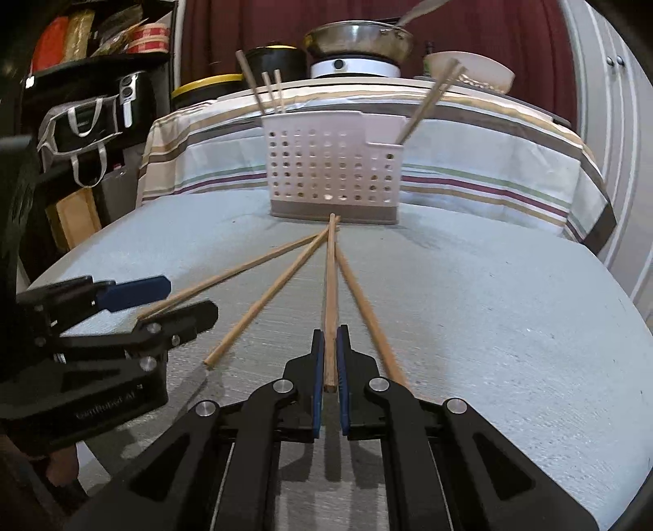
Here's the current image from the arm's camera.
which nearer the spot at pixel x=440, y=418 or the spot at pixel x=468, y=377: The spot at pixel x=440, y=418
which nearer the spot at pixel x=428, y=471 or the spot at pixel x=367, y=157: The spot at pixel x=428, y=471
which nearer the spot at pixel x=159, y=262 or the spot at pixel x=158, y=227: The spot at pixel x=159, y=262
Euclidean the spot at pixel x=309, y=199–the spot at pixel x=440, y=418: 0.304 m
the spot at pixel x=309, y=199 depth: 0.324 m
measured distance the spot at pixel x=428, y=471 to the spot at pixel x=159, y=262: 0.313 m
